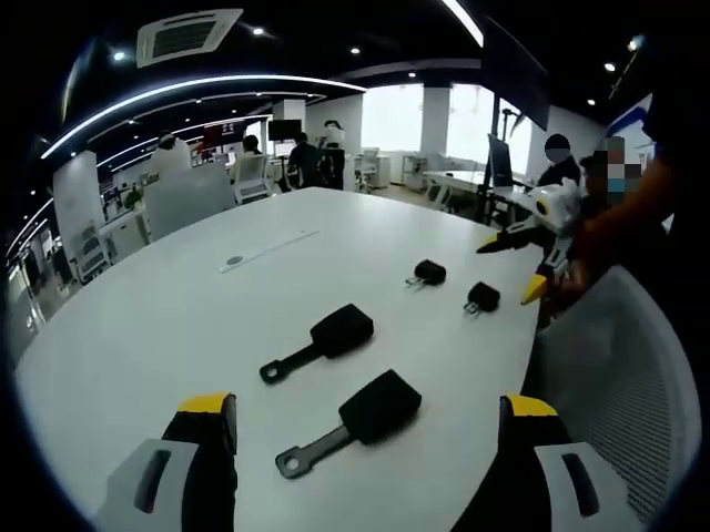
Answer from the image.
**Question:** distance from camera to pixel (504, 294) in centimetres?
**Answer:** Pixel (504, 294) is at a depth of 39.9 centimeters.

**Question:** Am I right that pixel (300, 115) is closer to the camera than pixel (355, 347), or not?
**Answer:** no

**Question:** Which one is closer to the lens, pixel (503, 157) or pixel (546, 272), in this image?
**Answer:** Between pixel (503, 157) and pixel (546, 272), the one more in the foreground is pixel (546, 272).

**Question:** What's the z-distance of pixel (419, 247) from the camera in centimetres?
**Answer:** In camera coordinates, pixel (419, 247) has a depth of 55.3 centimeters.

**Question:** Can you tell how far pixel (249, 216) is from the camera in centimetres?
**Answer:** From where the picture was taken, pixel (249, 216) is about 77.6 centimeters away.

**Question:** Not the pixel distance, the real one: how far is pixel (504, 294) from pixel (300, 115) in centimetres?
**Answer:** Pixel (504, 294) and pixel (300, 115) are 666.5 centimeters apart.

